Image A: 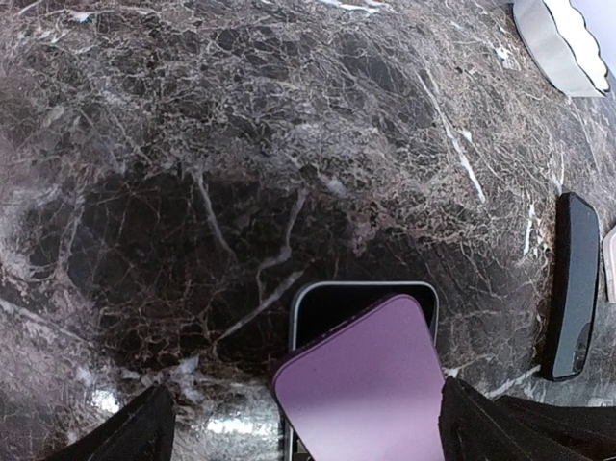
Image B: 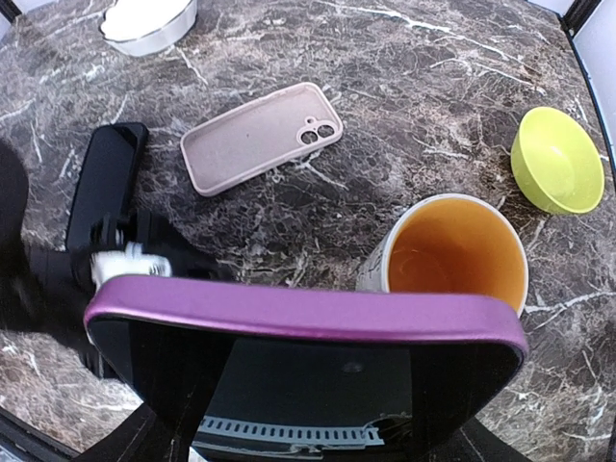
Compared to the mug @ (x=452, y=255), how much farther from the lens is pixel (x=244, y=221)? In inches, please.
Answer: 2.5 in
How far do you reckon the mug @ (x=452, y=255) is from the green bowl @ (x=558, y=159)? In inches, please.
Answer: 7.8 in
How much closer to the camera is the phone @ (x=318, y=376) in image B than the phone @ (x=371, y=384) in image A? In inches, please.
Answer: 2.9 in
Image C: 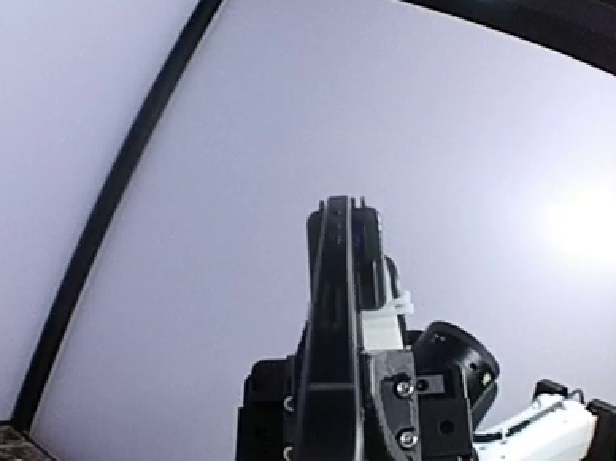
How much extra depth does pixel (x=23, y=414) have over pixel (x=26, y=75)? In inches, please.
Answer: 8.6 in
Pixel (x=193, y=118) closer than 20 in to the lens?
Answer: no
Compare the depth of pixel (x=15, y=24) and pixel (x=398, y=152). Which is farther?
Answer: pixel (x=398, y=152)
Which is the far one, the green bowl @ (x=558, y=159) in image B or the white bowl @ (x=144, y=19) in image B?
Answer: the white bowl
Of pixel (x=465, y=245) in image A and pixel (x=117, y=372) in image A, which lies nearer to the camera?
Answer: pixel (x=117, y=372) in image A
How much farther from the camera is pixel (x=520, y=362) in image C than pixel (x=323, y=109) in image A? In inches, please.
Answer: 22.5 in
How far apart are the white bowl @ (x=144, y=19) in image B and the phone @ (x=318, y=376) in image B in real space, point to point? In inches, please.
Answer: 17.3 in
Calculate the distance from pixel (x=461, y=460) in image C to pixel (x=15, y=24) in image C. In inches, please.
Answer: 26.8 in
